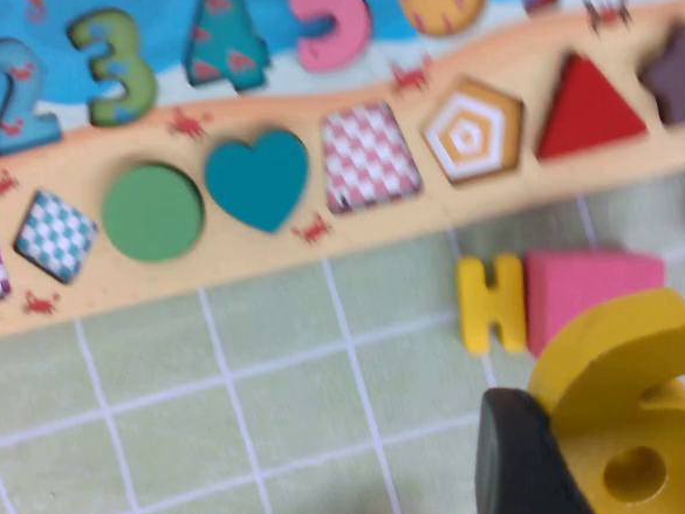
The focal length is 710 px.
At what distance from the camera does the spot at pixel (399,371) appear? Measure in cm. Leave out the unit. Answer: 26.6
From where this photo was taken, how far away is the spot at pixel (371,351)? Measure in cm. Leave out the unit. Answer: 26.5
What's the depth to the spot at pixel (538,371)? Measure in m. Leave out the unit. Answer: 0.112
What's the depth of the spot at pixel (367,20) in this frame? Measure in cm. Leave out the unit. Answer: 24.4
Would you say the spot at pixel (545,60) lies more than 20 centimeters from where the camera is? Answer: Yes.
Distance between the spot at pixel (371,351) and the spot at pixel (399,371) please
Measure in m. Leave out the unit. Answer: 0.013
